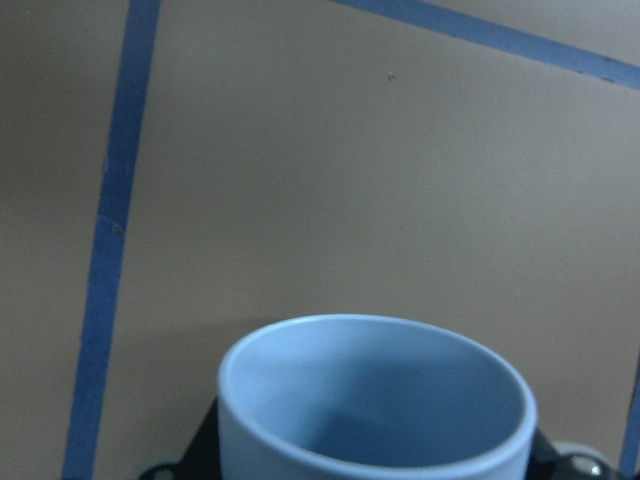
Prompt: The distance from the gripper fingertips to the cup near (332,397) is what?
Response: Roughly 1.0 cm.

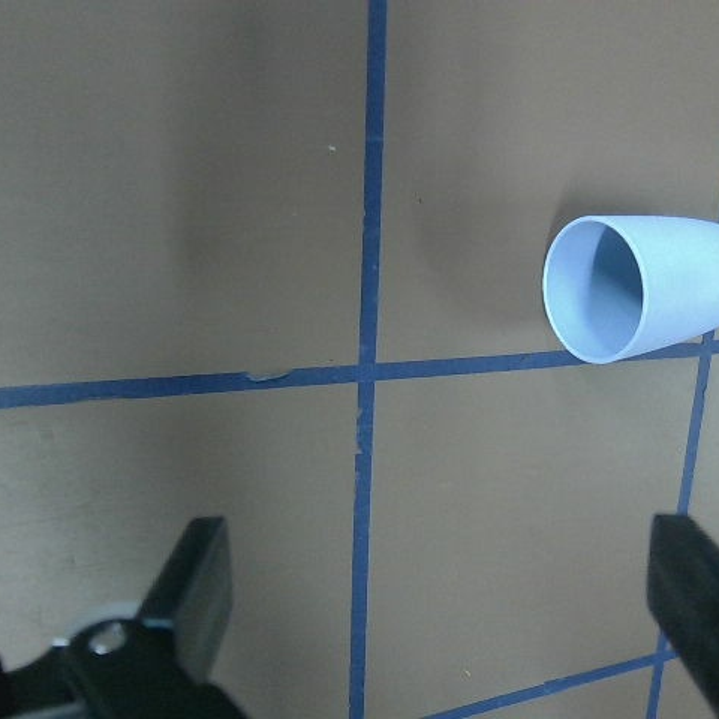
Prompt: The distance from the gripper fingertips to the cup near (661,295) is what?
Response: Roughly 23.9 cm.

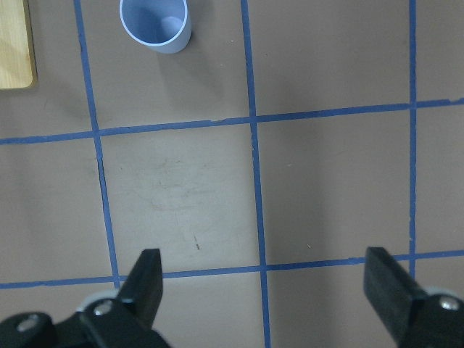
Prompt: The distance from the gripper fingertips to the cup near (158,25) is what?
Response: Roughly 43.4 cm.

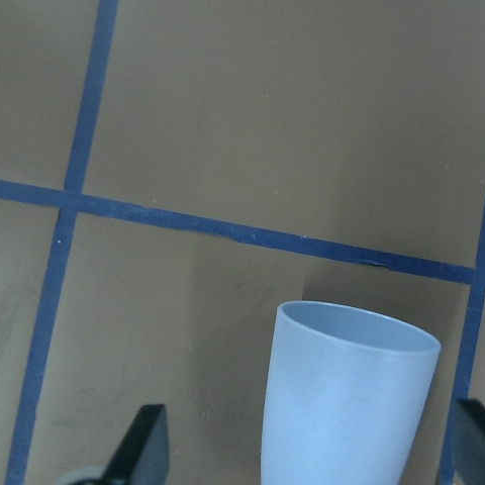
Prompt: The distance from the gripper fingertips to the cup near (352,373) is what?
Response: Roughly 4.2 cm.

